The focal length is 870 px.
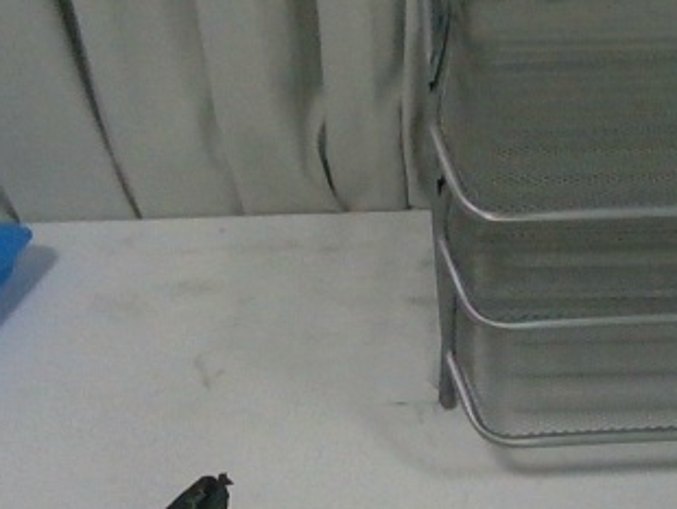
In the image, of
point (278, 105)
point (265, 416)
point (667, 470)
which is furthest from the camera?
point (278, 105)

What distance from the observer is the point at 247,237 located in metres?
0.75

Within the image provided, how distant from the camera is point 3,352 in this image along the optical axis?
2.101ft

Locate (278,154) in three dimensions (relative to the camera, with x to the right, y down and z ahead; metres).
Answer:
(-0.046, -0.081, 0.727)

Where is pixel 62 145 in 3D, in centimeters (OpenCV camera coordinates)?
(-22.3, -8.9, 76.0)

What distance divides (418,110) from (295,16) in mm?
115

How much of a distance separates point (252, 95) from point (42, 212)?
23.2 centimetres

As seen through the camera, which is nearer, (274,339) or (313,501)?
(313,501)

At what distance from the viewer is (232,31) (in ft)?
2.21

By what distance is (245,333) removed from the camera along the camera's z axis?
62.4cm

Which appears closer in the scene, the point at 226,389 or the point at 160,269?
the point at 226,389

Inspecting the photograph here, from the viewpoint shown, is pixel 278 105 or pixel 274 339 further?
pixel 278 105

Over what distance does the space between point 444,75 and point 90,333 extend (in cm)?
32.6

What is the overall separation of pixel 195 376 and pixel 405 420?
14.9 cm

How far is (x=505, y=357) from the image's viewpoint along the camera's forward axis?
0.56 m

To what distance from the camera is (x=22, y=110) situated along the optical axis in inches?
29.36

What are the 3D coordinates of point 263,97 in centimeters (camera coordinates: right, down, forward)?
(-5.6, -12.2, 69.9)

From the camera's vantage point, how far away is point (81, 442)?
0.54 meters

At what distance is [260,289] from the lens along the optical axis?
2.205 feet

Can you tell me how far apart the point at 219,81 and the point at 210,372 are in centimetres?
23.7

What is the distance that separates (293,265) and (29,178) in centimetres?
24.9

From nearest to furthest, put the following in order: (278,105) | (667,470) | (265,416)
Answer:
(667,470) → (265,416) → (278,105)

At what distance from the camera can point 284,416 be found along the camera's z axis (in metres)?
0.54
